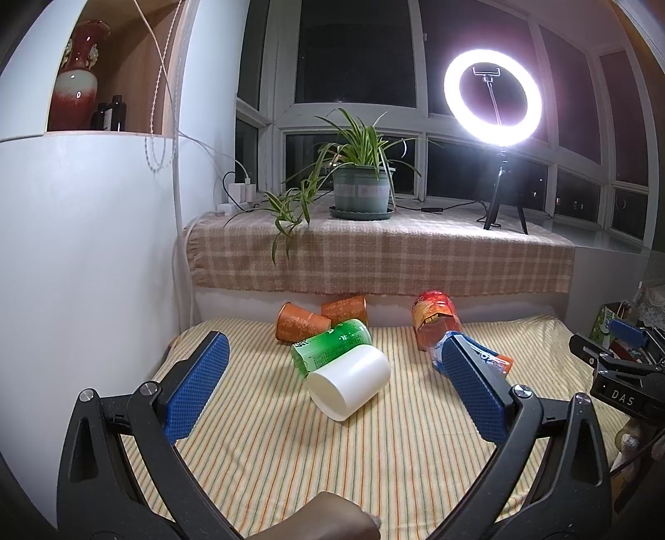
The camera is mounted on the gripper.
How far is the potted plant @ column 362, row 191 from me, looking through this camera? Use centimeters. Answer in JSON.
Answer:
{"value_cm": 52.2}
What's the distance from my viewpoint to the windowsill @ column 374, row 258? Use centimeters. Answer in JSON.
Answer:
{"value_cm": 46.6}
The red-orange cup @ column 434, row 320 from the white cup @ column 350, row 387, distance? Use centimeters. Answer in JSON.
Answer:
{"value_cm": 19.3}
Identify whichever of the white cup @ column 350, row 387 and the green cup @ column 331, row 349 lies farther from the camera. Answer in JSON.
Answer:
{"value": "green cup"}
